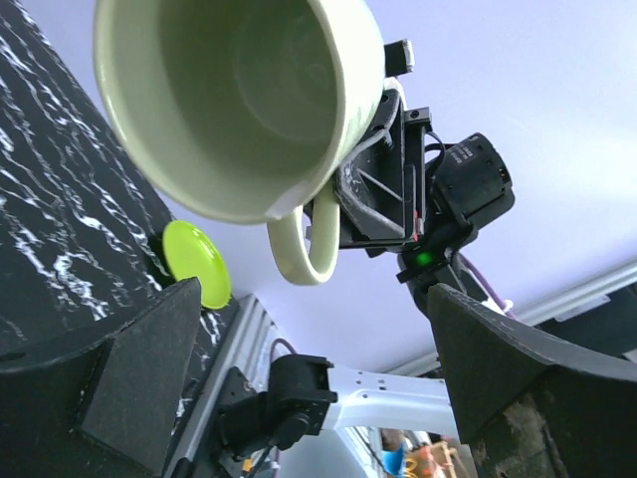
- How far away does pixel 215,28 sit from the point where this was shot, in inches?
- 6.2 inches
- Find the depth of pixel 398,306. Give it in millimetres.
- 779 millimetres
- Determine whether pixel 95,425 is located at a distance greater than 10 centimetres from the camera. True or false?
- false
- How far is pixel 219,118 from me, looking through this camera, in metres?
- 0.166 metres
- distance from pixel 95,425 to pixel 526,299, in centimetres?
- 82.9 centimetres
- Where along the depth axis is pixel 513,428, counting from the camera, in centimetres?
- 8.4 centimetres
